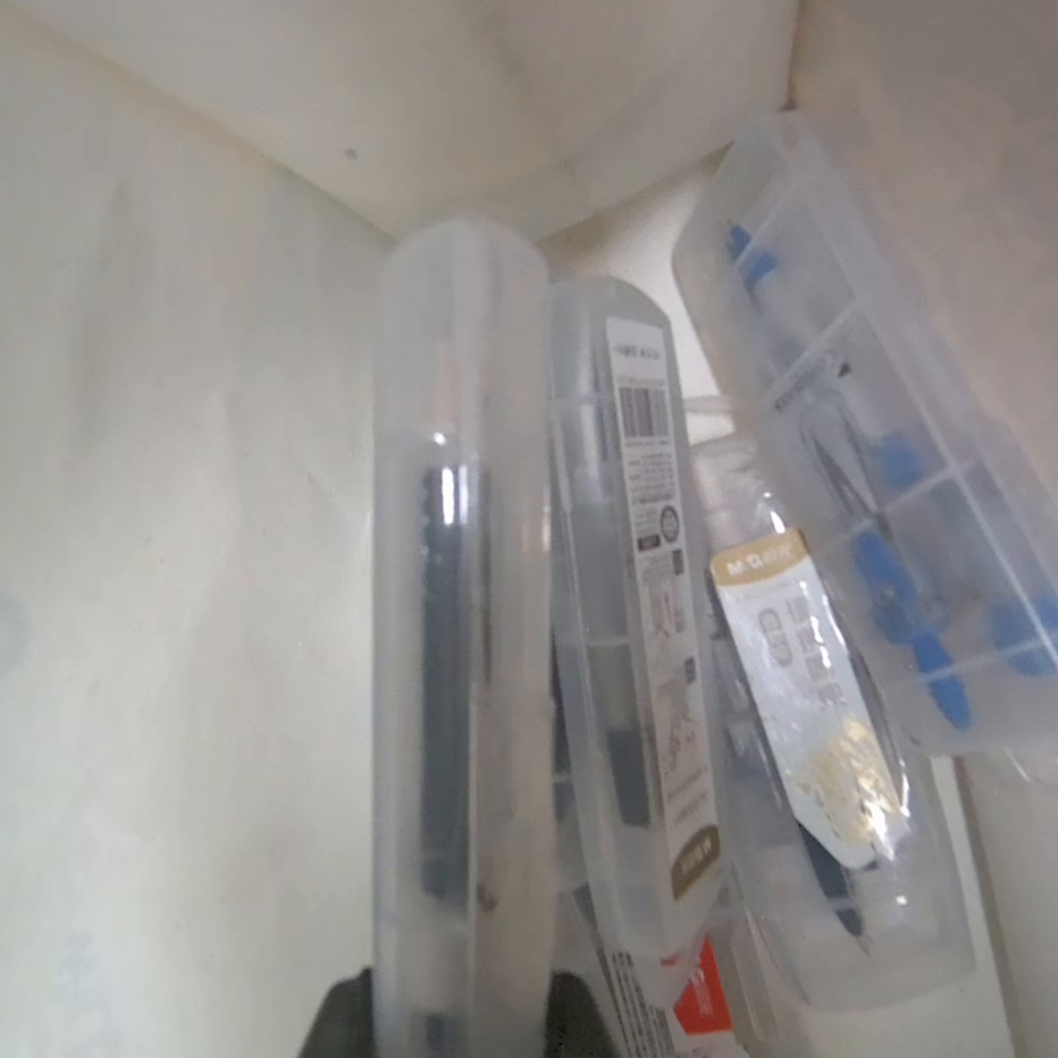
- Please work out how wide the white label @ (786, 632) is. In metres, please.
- approx. 0.022 metres
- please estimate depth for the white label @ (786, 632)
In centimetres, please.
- approx. 17.0 centimetres
